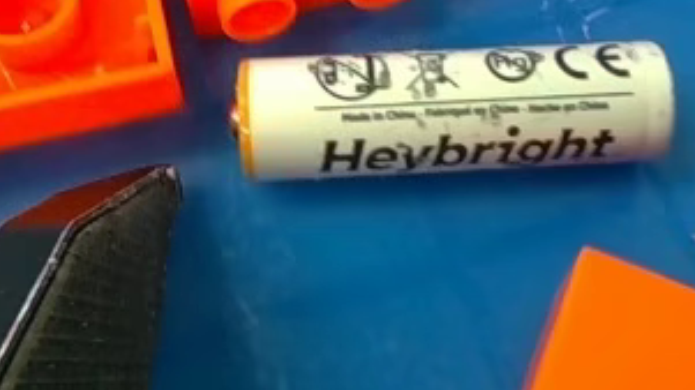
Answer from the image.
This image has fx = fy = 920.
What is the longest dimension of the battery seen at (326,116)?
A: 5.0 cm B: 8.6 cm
A

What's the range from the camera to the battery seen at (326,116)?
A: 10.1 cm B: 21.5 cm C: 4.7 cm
A

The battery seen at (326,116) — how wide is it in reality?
1.3 cm

